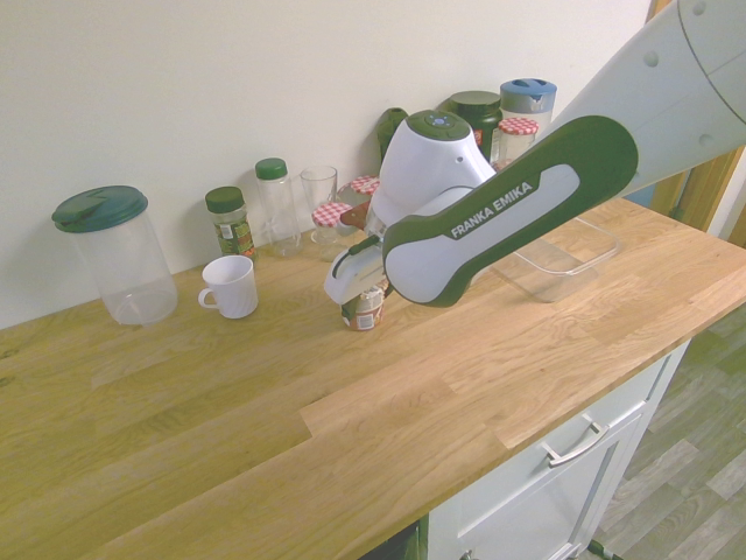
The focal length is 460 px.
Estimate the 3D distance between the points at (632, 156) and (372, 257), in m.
0.33
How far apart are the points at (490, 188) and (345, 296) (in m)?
0.29
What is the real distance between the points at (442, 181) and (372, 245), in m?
0.13
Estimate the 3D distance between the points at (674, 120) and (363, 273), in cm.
37.9
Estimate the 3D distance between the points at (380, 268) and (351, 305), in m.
0.08
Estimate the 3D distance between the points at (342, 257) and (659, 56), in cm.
36.5
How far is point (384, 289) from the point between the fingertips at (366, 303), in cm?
4.1
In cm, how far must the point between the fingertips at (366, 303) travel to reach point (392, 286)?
5.1
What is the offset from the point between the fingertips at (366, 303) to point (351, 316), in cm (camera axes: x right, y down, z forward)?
-2.3, 1.8, -4.4
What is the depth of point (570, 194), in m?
0.34
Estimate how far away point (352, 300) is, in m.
0.66
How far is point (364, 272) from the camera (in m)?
0.60
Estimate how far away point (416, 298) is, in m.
0.46
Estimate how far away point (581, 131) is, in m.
0.32
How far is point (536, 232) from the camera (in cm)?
36.6
